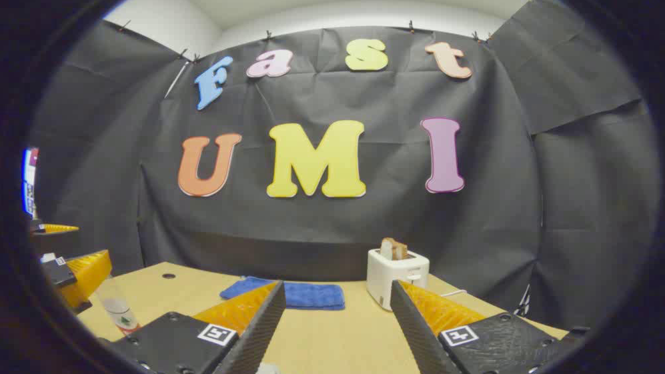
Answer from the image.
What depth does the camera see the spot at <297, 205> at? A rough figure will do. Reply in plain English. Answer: That's 742 mm.
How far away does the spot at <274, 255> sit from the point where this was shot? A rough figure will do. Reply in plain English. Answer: I'd say 713 mm.
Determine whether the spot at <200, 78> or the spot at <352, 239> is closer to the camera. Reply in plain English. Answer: That's the spot at <352, 239>.
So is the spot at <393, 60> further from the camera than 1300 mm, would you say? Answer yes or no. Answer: no
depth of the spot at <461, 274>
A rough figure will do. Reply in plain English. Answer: I'd estimate 643 mm.
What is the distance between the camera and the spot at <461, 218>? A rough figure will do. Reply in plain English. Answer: About 665 mm from the camera.
